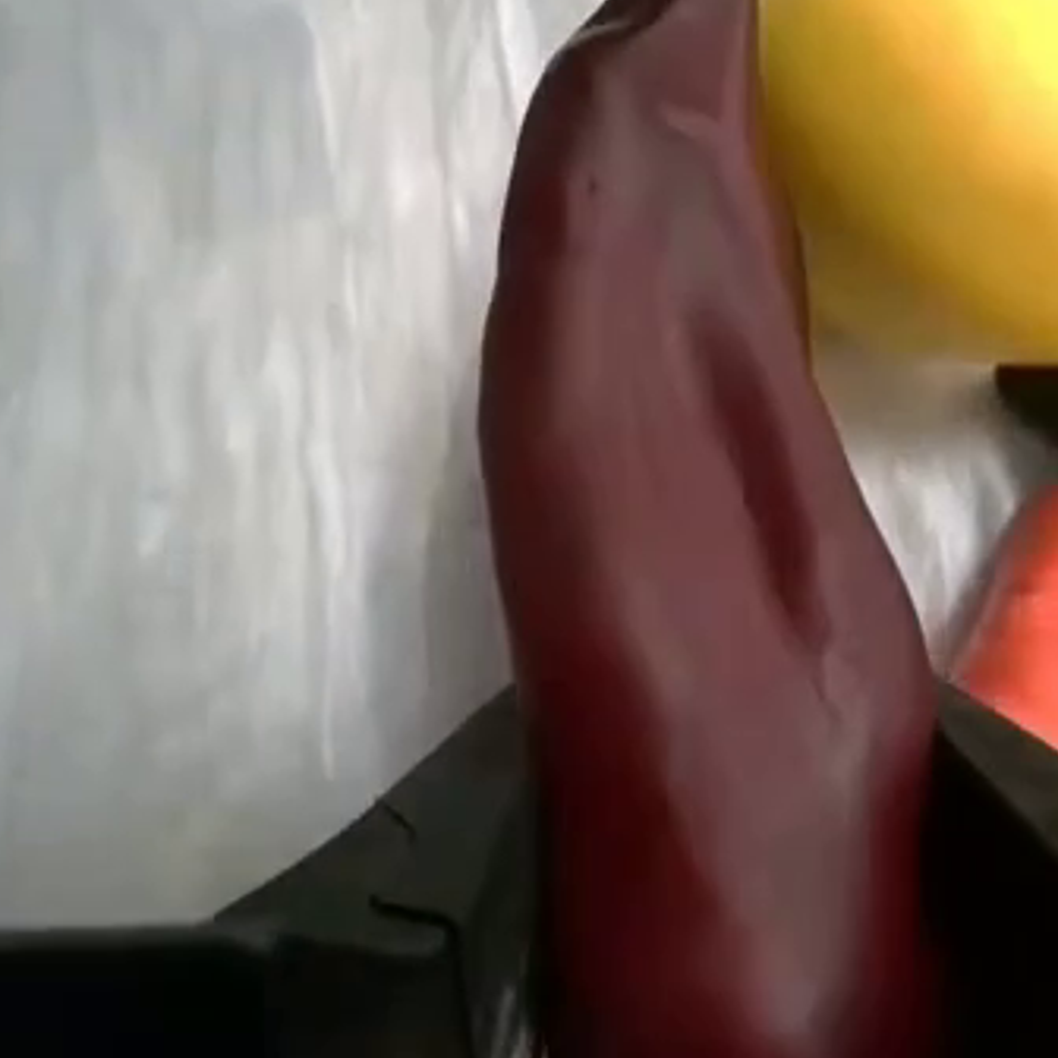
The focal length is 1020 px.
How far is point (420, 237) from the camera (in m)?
0.157
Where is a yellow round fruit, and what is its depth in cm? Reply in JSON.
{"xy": [977, 96], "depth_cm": 12.8}
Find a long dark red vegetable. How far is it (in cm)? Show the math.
Position in the image: (719, 650)
Edges: (498, 570), (873, 528)
Size in pixels = √((873 − 498)² + (570 − 528)²) = 377 px
Actual size ≈ 3.3 cm
Distance = focal length × actual size / size in pixels = 1020 × 3.3 / 377 = 8.9 cm
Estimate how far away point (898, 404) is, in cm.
16.5
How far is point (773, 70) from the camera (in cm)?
12.7
